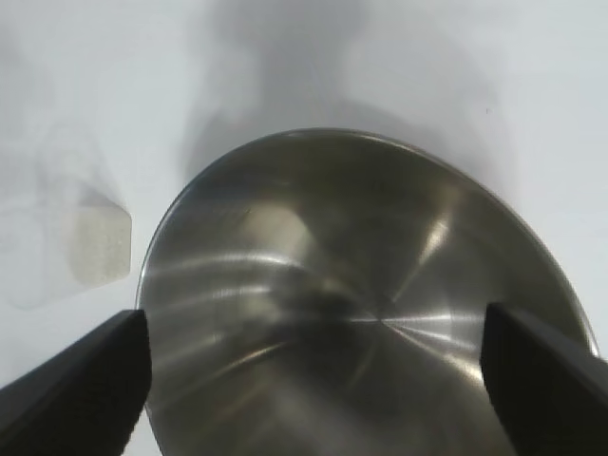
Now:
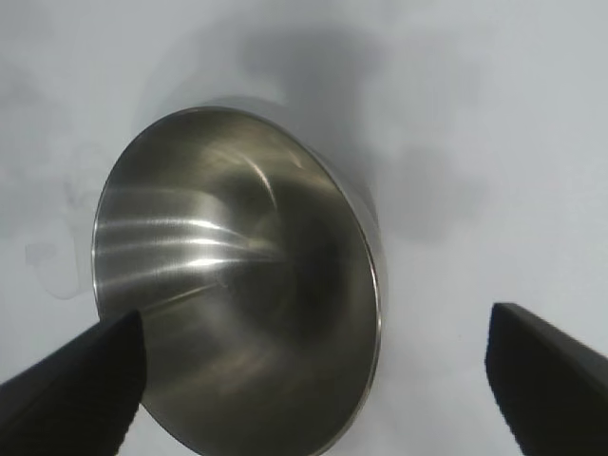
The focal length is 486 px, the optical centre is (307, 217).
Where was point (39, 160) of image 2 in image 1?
[12, 138]
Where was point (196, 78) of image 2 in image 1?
[218, 82]
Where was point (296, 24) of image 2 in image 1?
[352, 45]
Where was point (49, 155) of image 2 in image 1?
[26, 135]
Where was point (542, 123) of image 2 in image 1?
out of view
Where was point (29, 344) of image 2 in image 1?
out of view
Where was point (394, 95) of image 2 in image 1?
[461, 155]
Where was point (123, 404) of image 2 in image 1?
on the gripper
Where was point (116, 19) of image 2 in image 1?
out of view
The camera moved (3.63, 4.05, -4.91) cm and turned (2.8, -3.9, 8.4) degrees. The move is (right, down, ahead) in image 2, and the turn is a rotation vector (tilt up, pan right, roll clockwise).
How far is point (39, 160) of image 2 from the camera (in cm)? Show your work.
Match in image 1: (12, 138)
Lens distortion: small
Corrected for the turn = (12, 138) rotated by (-2.8, 3.9, -8.4) degrees = (50, 204)
Parallax in y = 204 - 160 = 44 px
Pixels from centre = 204 - 217 = -13 px
Depth = (focal length * move down - pixels from centre * move ahead) / parallax = (486 * 4.05 - (-13) * (-4.91)) / 44 = (1968.3 - 63.83) / 44 = 1904.47 / 44 = 43.3 cm
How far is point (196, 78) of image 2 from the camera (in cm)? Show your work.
Match in image 1: (218, 82)
Lens distortion: small
Corrected for the turn = (218, 82) rotated by (-2.8, 3.9, -8.4) degrees = (236, 120)
Parallax in y = 120 - 78 = 42 px
Pixels from centre = 120 - 217 = -97 px
Depth = (focal length * move down - pixels from centre * move ahead) / parallax = (486 * 4.05 - (-97) * (-4.91)) / 42 = (1968.3 - 476.27) / 42 = 1492.03 / 42 = 35.5 cm
